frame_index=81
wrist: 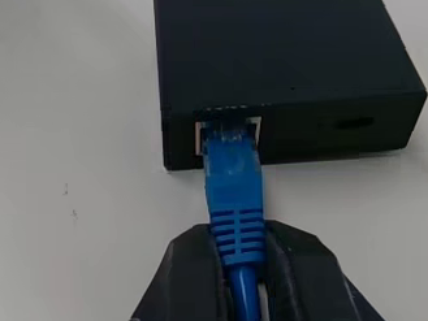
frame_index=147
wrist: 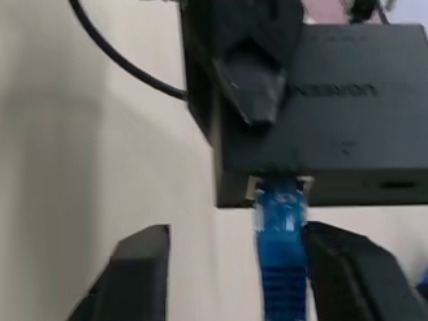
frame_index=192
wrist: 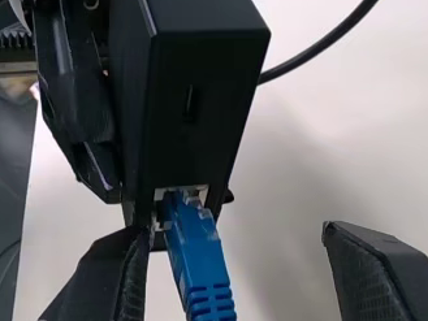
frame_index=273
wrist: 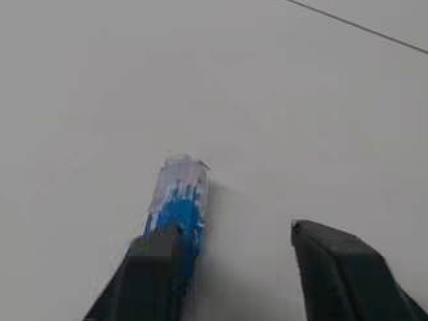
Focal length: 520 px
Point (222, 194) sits 4.9 in from the camera.
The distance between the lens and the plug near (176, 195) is 4.4 in.
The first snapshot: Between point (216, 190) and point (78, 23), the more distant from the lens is point (78, 23).
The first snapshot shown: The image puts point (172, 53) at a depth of 4.3 in.
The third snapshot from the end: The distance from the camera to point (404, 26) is 5.5 in.
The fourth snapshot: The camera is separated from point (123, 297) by 2.6 in.
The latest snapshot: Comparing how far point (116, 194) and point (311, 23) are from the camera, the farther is point (311, 23).
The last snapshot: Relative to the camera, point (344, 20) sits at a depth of 7.0 in.
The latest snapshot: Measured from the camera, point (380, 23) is 6.9 in away.
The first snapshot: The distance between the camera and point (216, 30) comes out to 4.5 in.
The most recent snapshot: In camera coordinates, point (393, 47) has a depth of 6.6 in.
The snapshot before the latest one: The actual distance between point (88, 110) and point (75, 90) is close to 0.2 in.
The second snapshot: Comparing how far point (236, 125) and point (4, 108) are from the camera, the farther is point (4, 108).
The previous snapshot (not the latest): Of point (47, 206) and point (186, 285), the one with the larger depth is point (47, 206).
